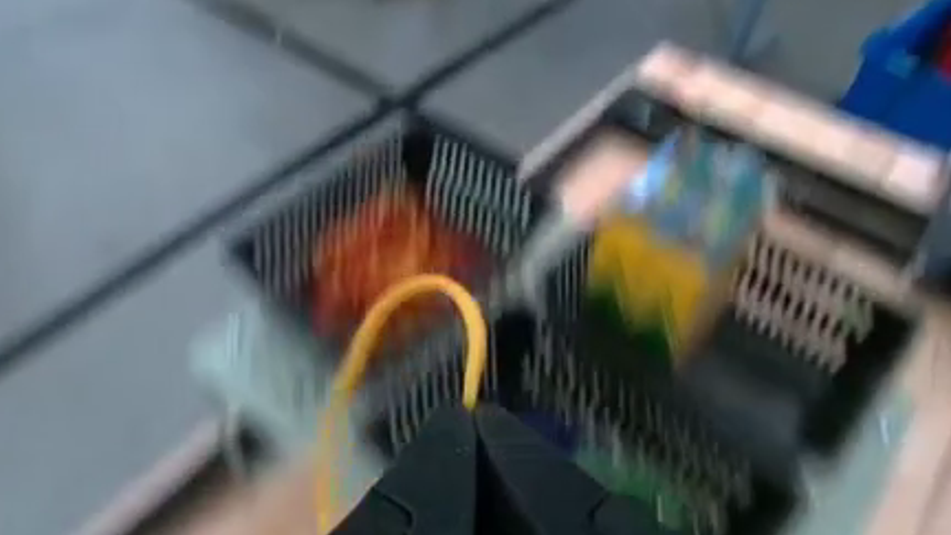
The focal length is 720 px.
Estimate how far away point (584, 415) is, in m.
0.349
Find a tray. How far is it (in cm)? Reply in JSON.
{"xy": [628, 408], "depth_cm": 33.9}
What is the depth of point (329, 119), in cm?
213.9
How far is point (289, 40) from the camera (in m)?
2.436
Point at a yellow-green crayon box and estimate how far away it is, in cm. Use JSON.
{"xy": [676, 230], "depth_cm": 31.3}
